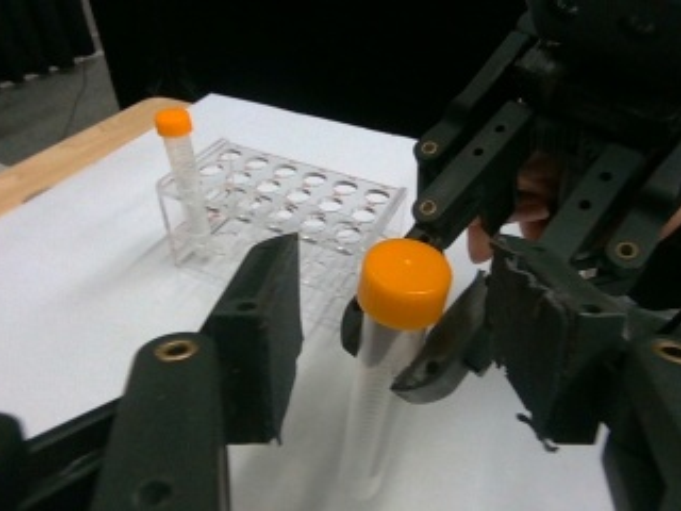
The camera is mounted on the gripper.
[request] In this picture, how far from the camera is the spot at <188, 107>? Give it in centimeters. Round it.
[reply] 63
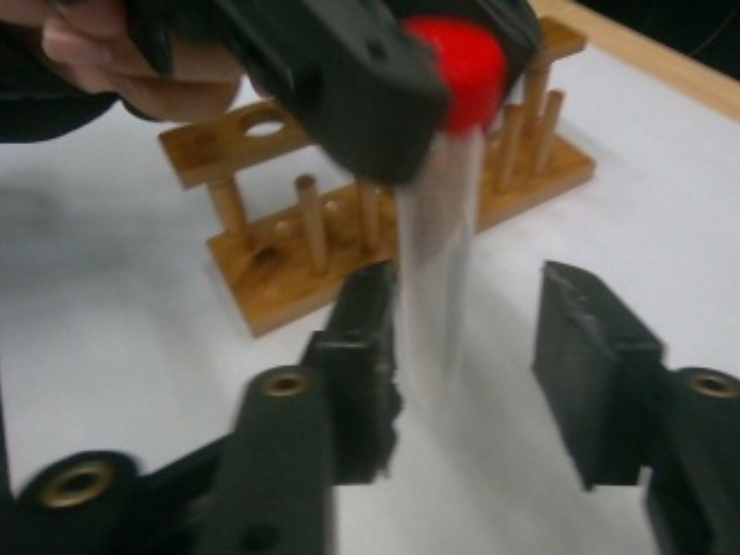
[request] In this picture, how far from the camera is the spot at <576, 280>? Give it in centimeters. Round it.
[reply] 9
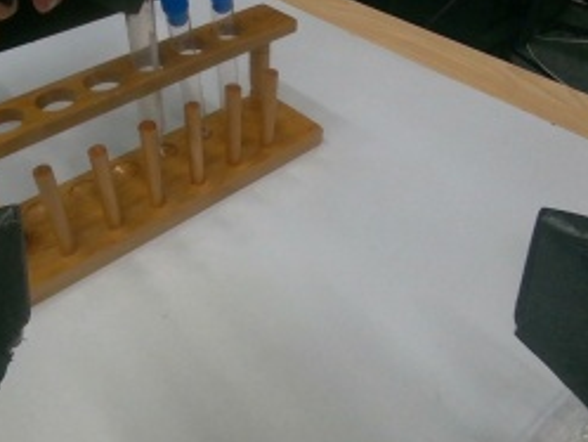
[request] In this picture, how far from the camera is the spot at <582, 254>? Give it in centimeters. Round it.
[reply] 8
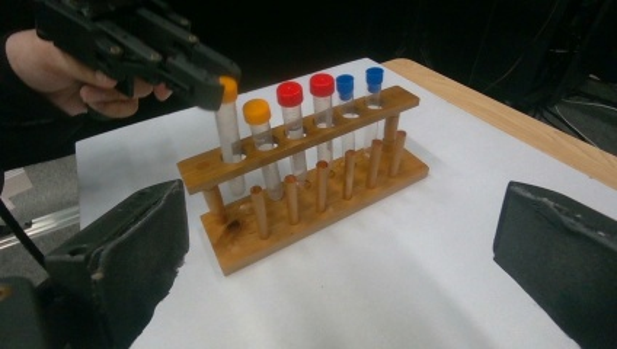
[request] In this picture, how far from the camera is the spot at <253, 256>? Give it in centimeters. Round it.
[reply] 28
